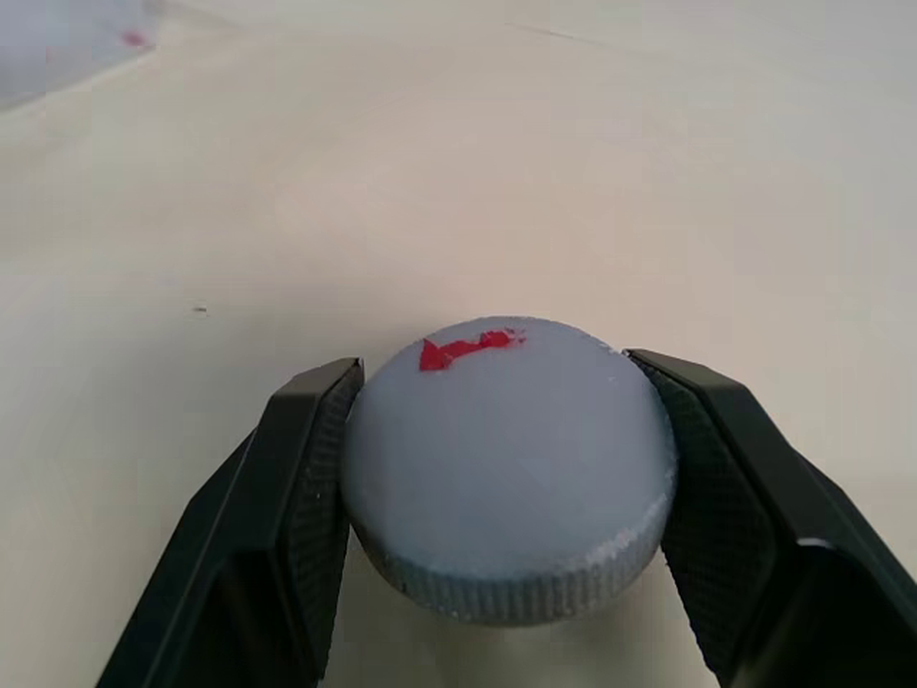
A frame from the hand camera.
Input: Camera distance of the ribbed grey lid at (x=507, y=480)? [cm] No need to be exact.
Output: 7cm.
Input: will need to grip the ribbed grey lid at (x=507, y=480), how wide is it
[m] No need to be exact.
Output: It's about 0.04m across.
